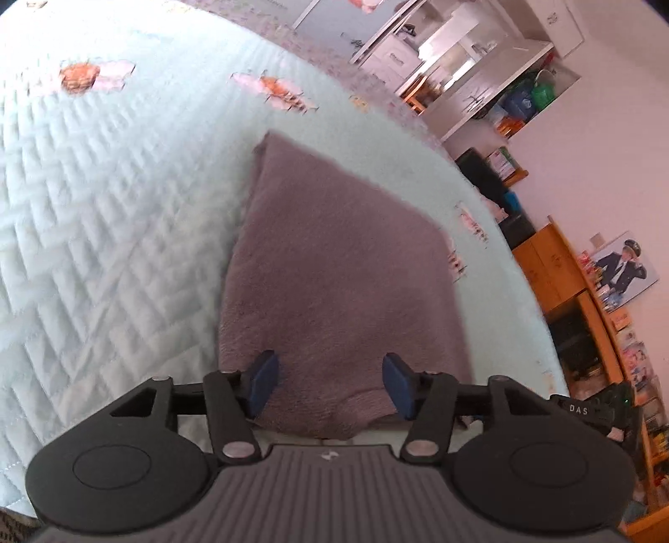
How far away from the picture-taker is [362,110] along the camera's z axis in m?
0.683

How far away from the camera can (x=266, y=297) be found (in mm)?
156

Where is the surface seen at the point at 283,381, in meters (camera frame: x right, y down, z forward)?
(-0.021, 0.046, 0.140)

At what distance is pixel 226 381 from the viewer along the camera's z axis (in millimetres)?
91

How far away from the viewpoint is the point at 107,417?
0.198 feet

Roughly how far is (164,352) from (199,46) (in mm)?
481

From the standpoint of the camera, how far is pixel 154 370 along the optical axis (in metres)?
0.123

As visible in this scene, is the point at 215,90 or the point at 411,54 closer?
the point at 215,90

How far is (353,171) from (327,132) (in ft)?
0.293

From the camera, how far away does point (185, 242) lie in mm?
171

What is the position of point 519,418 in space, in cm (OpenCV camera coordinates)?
(4.9, 3.5, 6.4)

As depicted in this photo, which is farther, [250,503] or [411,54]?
[411,54]

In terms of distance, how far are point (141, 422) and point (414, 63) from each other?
2689 millimetres

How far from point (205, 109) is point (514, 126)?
2.761 m

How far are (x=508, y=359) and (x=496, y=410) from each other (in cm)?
38.8

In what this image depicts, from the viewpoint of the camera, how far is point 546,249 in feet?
4.025

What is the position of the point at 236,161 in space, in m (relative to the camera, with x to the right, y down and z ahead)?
(-0.079, -0.104, 0.246)

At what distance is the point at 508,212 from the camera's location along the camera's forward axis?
1.814m

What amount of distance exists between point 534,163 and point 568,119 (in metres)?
0.533

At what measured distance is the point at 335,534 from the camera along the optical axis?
0.038m

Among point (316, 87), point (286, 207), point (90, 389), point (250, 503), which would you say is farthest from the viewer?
point (316, 87)

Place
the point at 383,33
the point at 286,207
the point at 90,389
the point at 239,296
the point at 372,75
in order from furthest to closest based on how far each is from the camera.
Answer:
the point at 383,33 > the point at 372,75 > the point at 286,207 > the point at 239,296 > the point at 90,389

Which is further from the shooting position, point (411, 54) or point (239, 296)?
point (411, 54)
